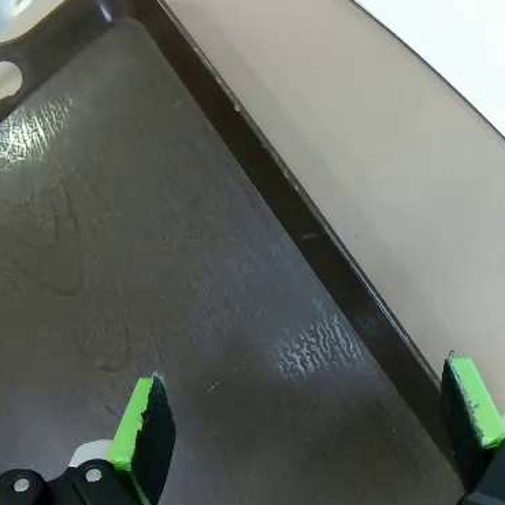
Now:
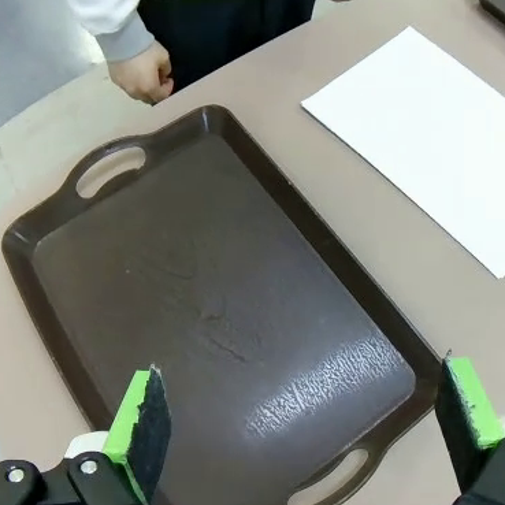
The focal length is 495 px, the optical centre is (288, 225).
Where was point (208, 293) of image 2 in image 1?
[105, 321]
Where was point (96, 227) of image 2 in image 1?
out of view
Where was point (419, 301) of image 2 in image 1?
[494, 352]
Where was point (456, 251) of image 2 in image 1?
out of view
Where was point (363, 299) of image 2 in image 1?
[380, 353]
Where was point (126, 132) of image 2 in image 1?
[9, 34]
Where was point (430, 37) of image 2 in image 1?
out of view
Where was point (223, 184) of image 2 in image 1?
[135, 110]
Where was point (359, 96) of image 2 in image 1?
out of view
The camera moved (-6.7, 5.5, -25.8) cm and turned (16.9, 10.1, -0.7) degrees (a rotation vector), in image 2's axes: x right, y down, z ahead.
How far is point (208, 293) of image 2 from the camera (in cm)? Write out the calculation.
In image 1: (105, 321)
Lens distortion: too large to triangulate
Estimated depth ~ 46.8 cm
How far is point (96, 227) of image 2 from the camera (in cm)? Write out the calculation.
In image 1: out of view, so can't triangulate
Estimated depth ~ 49.3 cm
